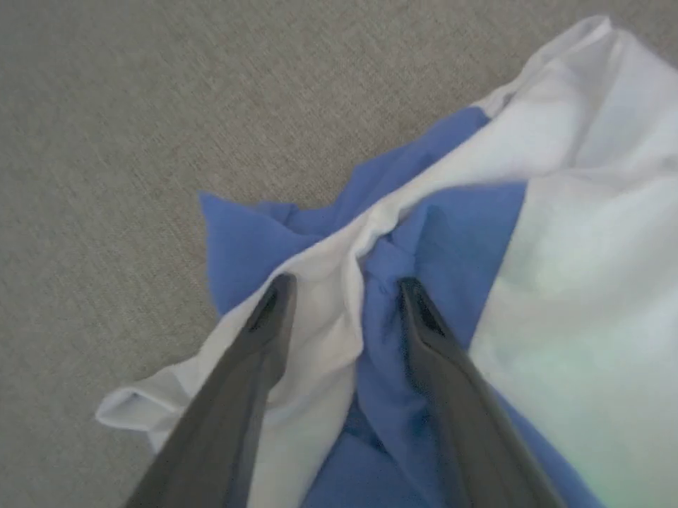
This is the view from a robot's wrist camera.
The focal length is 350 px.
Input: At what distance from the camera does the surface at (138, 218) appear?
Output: roughly 11 cm
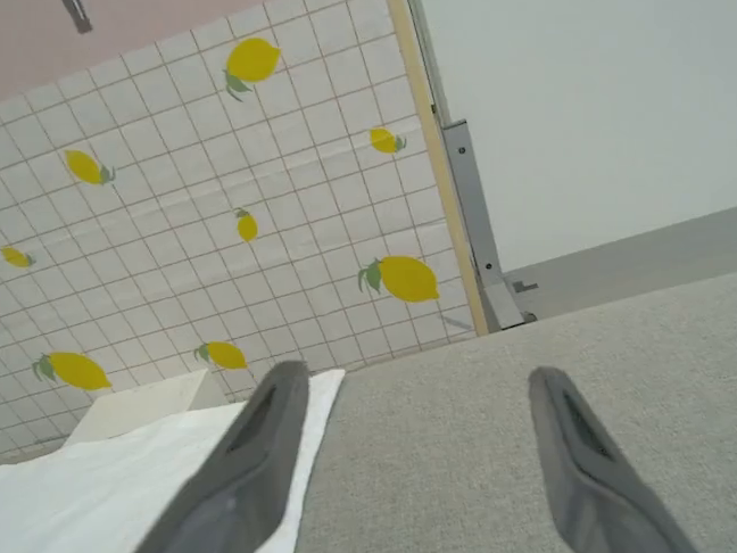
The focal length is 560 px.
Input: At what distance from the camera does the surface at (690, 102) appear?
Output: roughly 93 cm
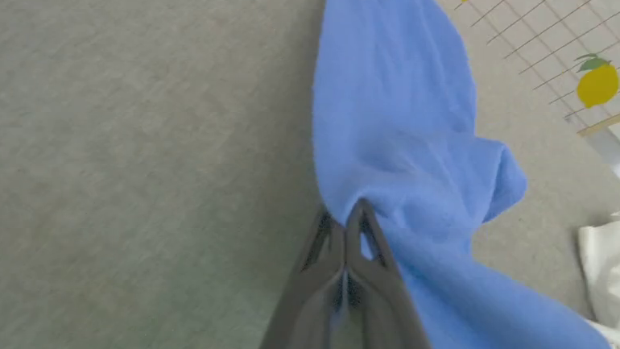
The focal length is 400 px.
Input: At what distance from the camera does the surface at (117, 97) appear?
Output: roughly 17 cm
